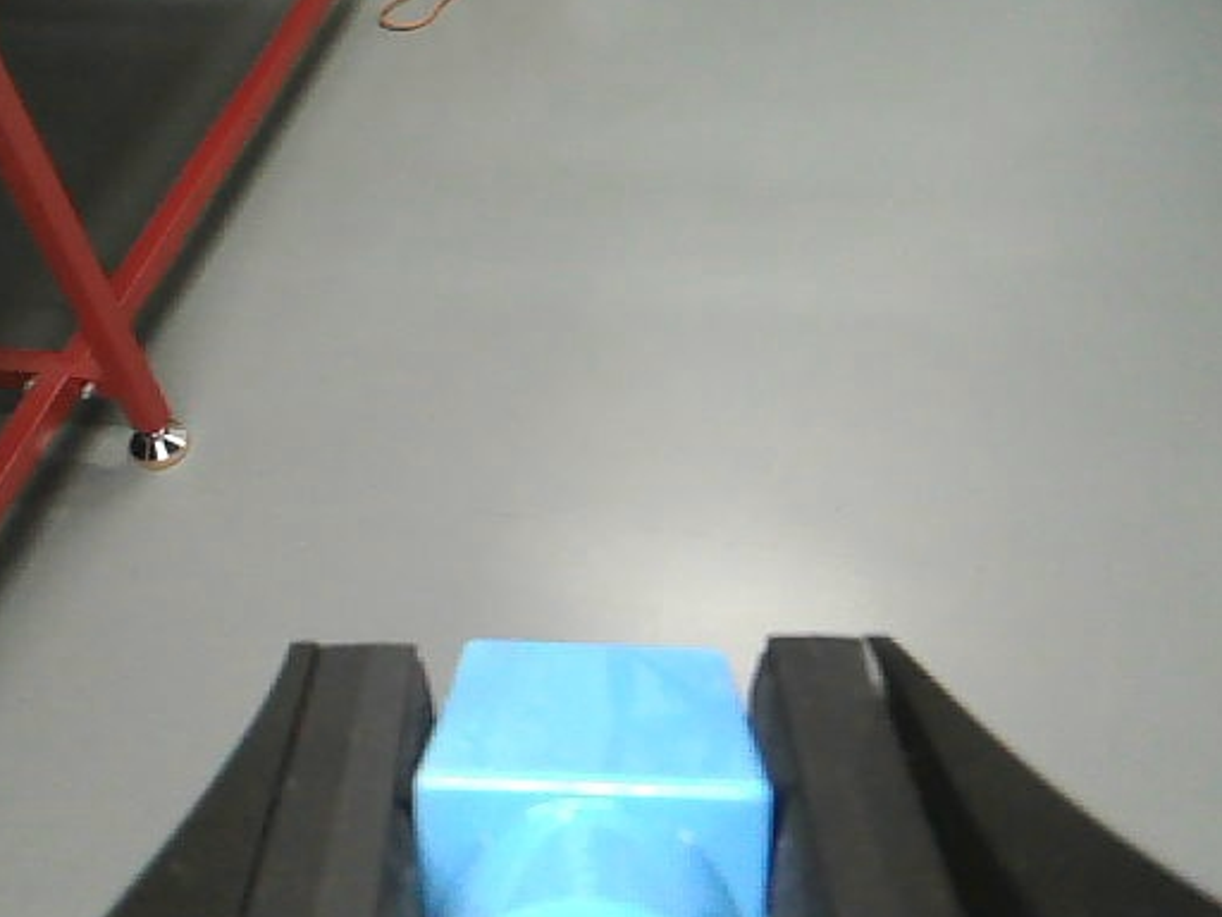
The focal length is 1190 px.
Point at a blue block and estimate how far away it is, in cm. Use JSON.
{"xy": [595, 798], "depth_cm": 10.3}
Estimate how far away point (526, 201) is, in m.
2.012
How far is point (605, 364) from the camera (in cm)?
173.8
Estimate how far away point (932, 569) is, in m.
1.466
